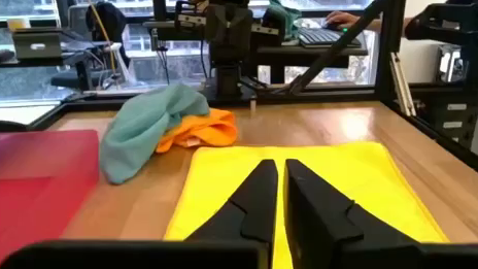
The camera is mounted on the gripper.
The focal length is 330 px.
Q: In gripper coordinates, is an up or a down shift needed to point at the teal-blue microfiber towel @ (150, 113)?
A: It's down in the gripper's frame.
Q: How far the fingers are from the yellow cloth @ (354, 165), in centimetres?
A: Around 41.0 centimetres, I'd say.
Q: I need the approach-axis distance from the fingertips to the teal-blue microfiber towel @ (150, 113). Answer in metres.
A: Something like 0.392 metres.
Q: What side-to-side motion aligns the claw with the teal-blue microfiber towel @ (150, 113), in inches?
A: That's 6.6 inches to the left.
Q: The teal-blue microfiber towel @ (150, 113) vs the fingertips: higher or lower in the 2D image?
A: In the 2D image, the teal-blue microfiber towel @ (150, 113) appears higher than the fingertips.
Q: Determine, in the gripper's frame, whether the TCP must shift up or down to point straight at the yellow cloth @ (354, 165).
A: Move down.
